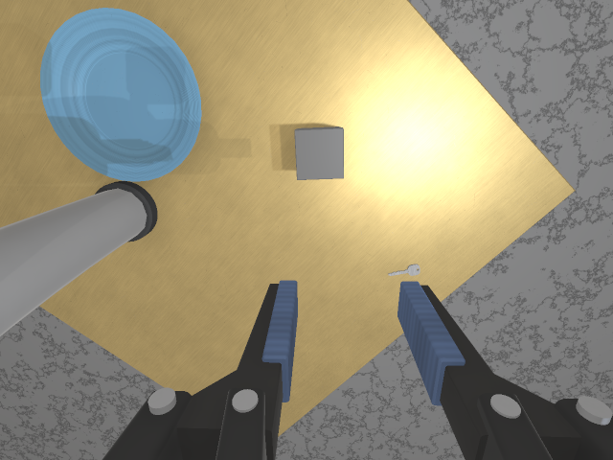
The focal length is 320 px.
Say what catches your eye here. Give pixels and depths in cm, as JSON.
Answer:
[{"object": "block", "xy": [319, 152], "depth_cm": 38.1}, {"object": "plate", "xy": [121, 94], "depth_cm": 43.6}, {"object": "key", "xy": [410, 270], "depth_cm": 50.9}]

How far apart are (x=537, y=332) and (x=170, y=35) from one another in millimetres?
1752

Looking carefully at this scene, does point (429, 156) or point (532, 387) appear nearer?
point (429, 156)

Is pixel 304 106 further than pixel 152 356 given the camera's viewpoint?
No

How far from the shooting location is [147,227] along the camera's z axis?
0.48m

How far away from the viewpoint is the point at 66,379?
1.62m

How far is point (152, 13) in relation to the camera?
16.07 inches

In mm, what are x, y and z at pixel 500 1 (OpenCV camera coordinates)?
(634, -747, 1059)

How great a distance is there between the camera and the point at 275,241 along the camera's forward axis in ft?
1.65

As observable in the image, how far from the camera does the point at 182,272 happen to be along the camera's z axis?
0.53m

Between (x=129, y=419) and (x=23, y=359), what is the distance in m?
0.59

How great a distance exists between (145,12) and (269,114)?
19.5 centimetres

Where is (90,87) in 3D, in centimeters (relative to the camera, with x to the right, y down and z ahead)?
(-29.0, -19.1, 43.5)

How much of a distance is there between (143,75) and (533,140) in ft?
4.30

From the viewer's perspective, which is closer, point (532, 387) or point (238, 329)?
point (238, 329)

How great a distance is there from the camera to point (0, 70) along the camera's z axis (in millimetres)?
434

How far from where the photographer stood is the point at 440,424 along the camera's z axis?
5.410ft

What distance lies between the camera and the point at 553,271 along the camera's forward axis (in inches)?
53.60
